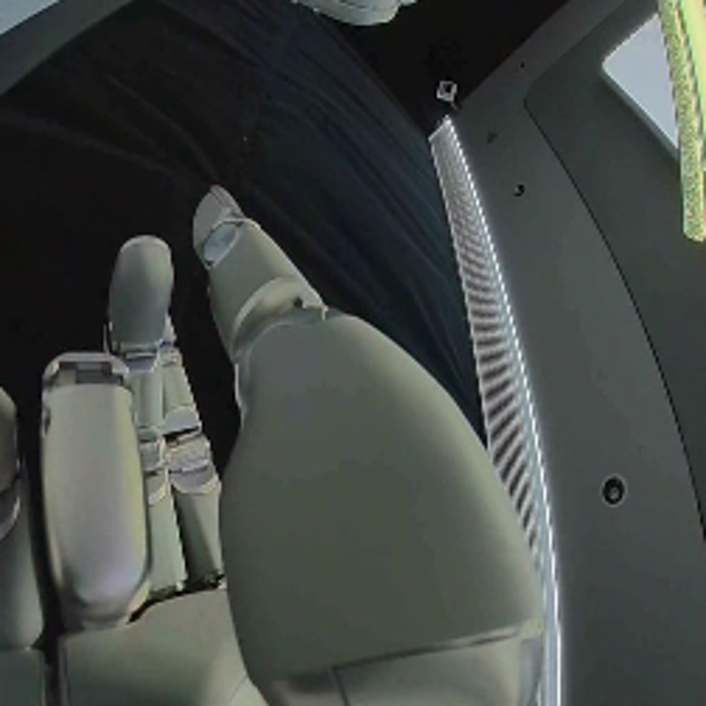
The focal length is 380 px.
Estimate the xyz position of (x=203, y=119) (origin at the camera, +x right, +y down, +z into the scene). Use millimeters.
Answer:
(-397, -541, 939)

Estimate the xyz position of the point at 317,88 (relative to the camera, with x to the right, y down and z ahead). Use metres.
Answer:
(-0.120, -1.006, 1.649)

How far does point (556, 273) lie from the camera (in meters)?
1.683

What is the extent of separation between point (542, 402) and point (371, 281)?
0.825 meters

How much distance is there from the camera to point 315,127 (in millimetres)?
1441

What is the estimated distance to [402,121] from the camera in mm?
2543

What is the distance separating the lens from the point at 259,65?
1322 millimetres

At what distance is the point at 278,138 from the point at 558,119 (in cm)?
176.2

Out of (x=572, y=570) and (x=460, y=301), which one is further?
(x=460, y=301)

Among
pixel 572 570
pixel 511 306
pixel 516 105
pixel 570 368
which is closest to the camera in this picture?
pixel 572 570

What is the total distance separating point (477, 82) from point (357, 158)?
183.0 cm

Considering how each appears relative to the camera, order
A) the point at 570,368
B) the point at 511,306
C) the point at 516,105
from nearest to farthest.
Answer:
the point at 570,368
the point at 511,306
the point at 516,105

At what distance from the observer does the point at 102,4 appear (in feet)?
1.110

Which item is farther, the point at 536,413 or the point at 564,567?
the point at 536,413

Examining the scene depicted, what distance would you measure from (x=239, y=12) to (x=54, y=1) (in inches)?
60.82

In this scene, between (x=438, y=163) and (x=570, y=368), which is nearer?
(x=570, y=368)

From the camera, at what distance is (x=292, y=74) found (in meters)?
1.520

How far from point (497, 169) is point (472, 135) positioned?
477 millimetres

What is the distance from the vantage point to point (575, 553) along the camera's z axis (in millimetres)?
1152

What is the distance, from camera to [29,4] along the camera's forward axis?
0.194 meters

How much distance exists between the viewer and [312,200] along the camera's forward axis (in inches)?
46.81

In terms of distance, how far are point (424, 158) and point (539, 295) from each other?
4.127 ft

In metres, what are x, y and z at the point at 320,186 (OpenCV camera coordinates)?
(-0.097, -0.461, 1.269)
